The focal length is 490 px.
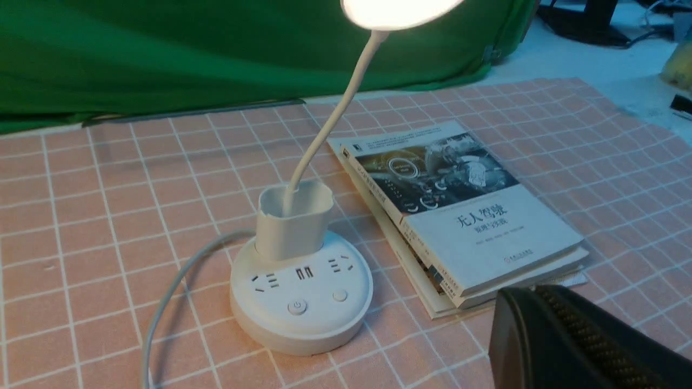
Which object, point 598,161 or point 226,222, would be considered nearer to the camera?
point 226,222

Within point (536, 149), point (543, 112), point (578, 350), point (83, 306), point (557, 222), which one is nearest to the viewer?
point (578, 350)

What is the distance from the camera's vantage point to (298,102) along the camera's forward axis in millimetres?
716

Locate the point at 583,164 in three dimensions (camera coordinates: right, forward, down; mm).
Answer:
(347, 723, -53)

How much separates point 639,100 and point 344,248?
2.382 ft

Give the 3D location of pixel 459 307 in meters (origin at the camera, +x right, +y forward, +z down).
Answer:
(0.102, 0.447, 0.098)

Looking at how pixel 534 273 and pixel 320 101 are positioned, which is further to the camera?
pixel 320 101

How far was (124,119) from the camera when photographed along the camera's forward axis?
2.026 ft

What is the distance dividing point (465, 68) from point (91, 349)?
653mm

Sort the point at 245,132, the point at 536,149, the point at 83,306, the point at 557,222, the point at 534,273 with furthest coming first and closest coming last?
the point at 536,149
the point at 245,132
the point at 557,222
the point at 534,273
the point at 83,306

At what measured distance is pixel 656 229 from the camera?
2.092ft

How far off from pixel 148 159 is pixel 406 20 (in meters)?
0.387

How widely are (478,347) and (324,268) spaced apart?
165 mm

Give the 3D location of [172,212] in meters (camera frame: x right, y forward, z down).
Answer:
(-0.187, 0.522, 0.013)

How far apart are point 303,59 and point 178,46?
0.561 feet

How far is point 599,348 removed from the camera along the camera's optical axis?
9.1cm

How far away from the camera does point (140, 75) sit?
0.598 meters

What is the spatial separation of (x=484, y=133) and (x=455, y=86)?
12.6 cm

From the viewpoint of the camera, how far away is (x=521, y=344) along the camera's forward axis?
9.3cm

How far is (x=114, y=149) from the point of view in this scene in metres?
0.574

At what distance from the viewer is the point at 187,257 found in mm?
483

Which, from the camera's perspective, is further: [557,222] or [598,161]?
[598,161]

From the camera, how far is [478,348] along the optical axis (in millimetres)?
466
